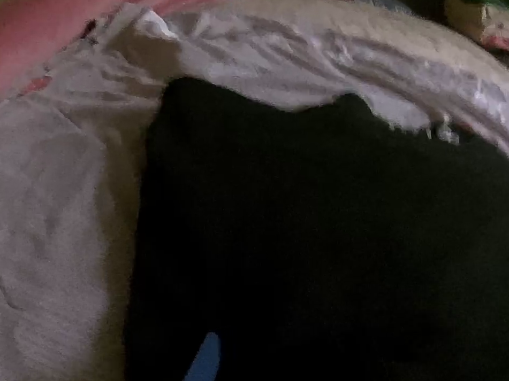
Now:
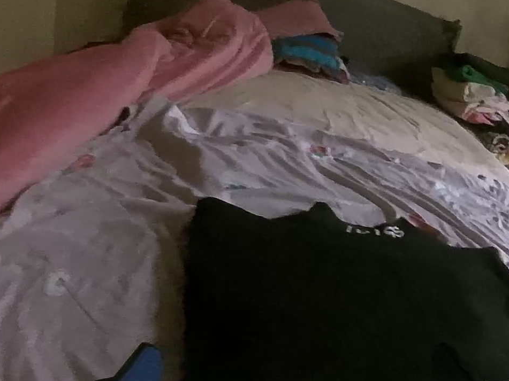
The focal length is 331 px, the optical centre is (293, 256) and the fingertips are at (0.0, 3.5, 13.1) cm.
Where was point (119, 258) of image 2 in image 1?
[50, 185]
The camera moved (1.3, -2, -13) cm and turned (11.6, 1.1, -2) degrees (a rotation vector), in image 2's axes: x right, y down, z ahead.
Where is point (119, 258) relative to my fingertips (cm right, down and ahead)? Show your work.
Same point in image 1: (50, 185)
Lens distortion: too large to triangulate
Estimated depth ≈ 30.9 cm
Right of the camera ≈ -18.0 cm
Down from the camera ≈ 0.2 cm
Offset = (right, down, depth) − fingertips = (-18.0, 0.2, 30.9) − (0.0, 3.5, 13.1) = (-18.0, -3.3, 17.8) cm
Would closing now pinch that exact spot? no
